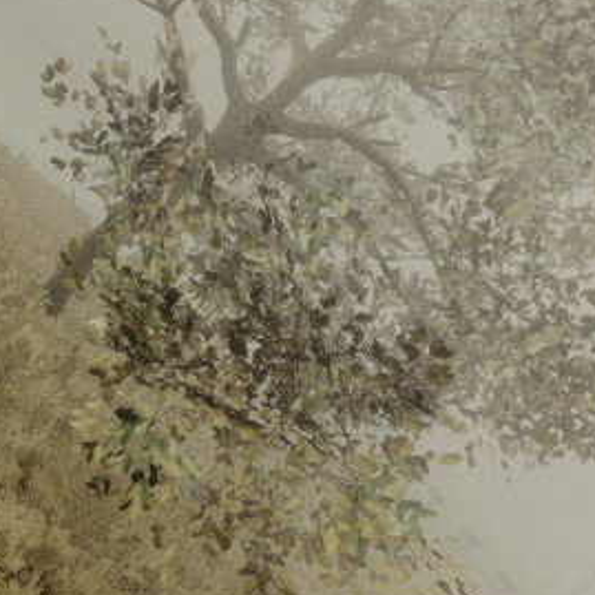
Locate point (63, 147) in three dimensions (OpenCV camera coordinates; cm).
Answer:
(-957, -610, 2842)

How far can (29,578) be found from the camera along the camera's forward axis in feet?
18.9

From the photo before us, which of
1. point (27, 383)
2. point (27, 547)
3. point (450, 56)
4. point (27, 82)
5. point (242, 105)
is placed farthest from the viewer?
point (27, 82)

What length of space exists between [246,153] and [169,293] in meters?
4.63

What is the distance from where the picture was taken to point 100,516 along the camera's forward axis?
253 inches

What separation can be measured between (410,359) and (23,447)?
3874 millimetres

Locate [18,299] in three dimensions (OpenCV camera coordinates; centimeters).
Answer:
(-371, 3, 924)

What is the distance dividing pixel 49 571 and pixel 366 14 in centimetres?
740

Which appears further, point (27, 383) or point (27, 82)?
point (27, 82)

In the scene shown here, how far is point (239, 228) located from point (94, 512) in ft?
11.0

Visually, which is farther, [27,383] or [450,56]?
[27,383]

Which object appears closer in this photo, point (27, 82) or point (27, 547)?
point (27, 547)

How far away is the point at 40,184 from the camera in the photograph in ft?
49.2

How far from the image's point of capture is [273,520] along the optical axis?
5645 millimetres

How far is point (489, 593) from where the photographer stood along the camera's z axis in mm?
22665

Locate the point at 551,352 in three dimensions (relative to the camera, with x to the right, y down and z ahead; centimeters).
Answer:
(212, 47, 602)

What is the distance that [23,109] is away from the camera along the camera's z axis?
2760 centimetres

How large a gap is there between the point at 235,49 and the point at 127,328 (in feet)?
16.9

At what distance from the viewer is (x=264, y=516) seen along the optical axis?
609cm

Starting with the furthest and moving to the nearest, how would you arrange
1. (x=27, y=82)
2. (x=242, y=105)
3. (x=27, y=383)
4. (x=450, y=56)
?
1. (x=27, y=82)
2. (x=242, y=105)
3. (x=27, y=383)
4. (x=450, y=56)

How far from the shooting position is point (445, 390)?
12293 mm
